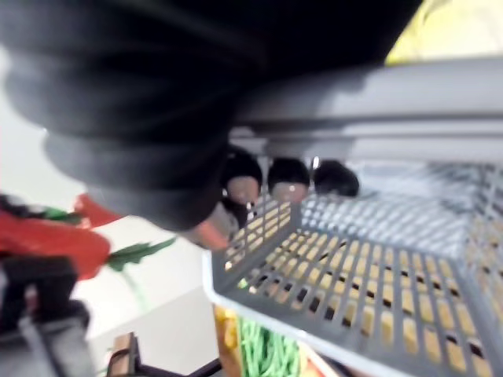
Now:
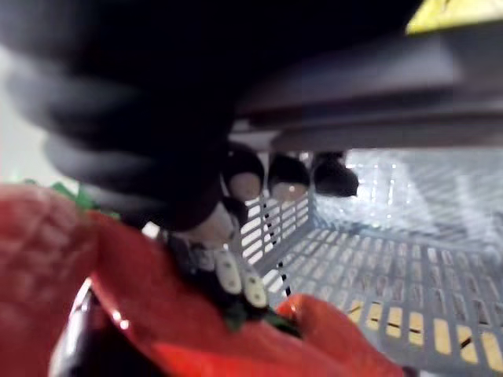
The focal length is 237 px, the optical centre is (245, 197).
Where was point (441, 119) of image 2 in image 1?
on the gripper
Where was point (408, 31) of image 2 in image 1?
on the gripper
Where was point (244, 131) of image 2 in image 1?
on the gripper
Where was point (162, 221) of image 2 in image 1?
on the gripper
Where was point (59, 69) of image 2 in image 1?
on the gripper
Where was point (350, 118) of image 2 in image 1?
on the gripper
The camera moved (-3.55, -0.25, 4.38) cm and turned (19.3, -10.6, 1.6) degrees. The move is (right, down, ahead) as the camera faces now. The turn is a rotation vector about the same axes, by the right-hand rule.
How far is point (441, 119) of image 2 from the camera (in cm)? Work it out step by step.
In image 1: it moves with the camera, so can't triangulate
Estimated depth ≈ 5.4 cm
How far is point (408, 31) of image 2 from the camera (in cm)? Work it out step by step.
In image 1: it moves with the camera, so can't triangulate
Estimated depth ≈ 5.2 cm
